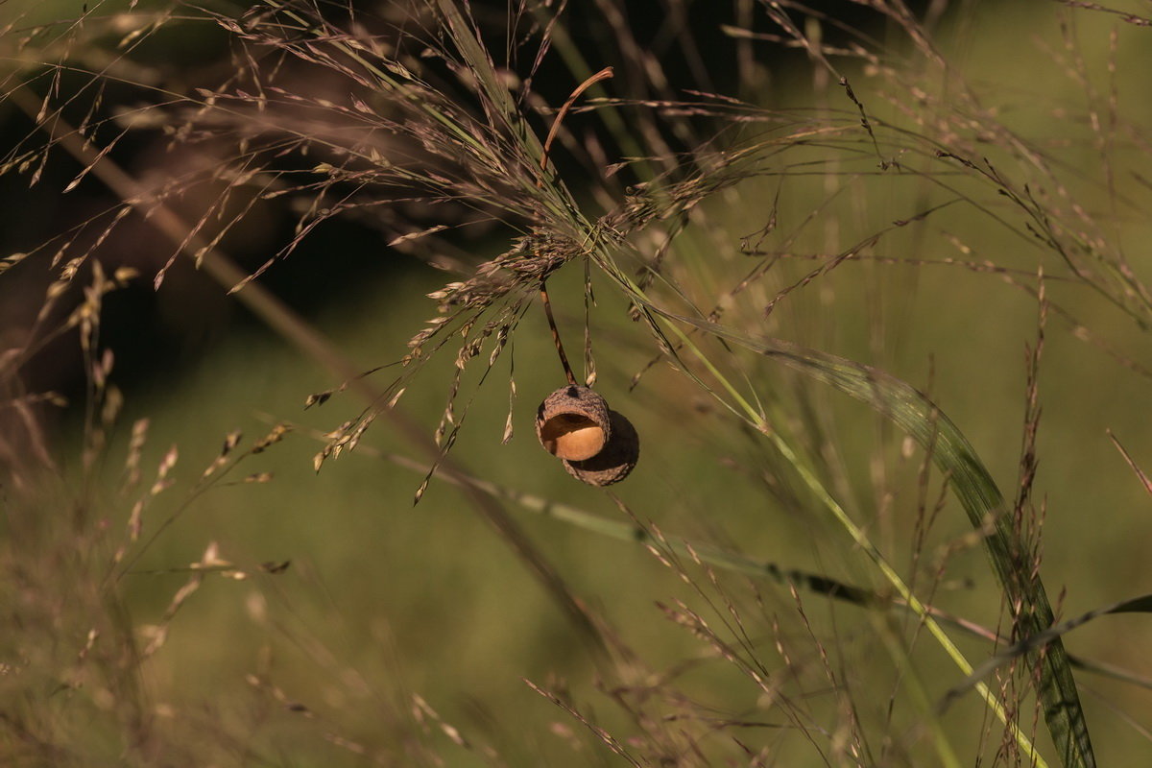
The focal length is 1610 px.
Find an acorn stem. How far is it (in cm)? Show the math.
Pixel: (557, 335)
Endpoints: (540, 281), (572, 386)
Size in pixels = √((572 - 540)² + (386 - 281)²) = 110 px
True size ≈ 1.9 cm
Distance from the camera = focal length · true size / size in pixels = 1610 · 1.9 / 110 = 27.8 cm
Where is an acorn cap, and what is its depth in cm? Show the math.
Pixel: (610, 456)
Endpoints: (584, 481), (635, 427)
Size in pixels = √((635 - 584)² + (481 - 427)²) = 74 px
True size ≈ 1.4 cm
Distance from the camera = focal length · true size / size in pixels = 1610 · 1.4 / 74 = 30.5 cm
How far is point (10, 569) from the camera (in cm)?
31.5
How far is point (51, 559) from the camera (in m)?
0.315
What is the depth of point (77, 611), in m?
0.310
